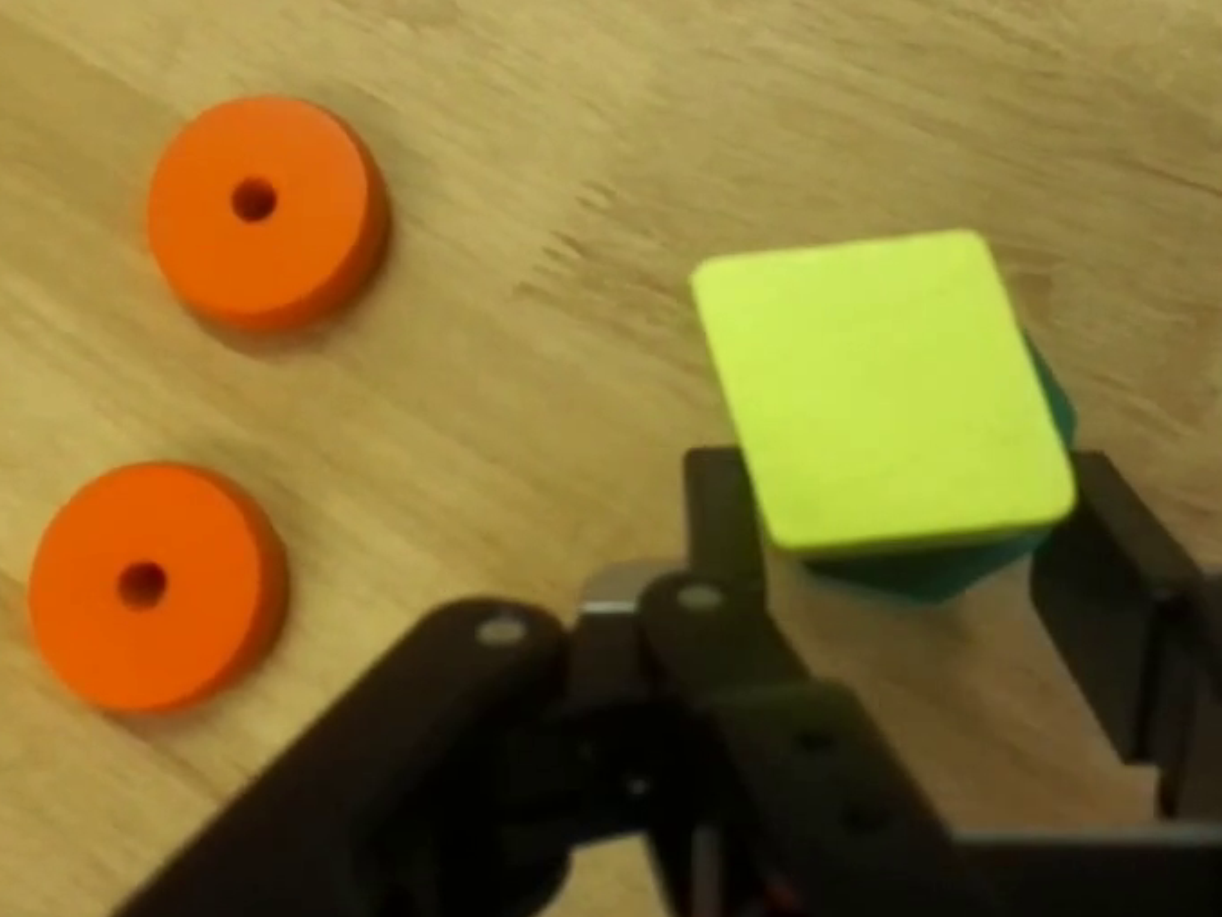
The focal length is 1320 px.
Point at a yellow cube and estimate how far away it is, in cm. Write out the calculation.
Position in the image: (888, 396)
Opposite edges: (736, 430), (1026, 354)
Size in the image = sqrt((1026 - 736)^2 + (430 - 354)^2) = 300 px
True size: about 3.5 cm
Distance from the camera = focal length * true size / size in the image = 1320 * 3.5 / 300 = 15.4 cm
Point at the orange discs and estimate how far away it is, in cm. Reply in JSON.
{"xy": [260, 212], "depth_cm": 21.1}
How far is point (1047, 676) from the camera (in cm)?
19.7
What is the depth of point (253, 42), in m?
0.221
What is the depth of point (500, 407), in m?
0.208
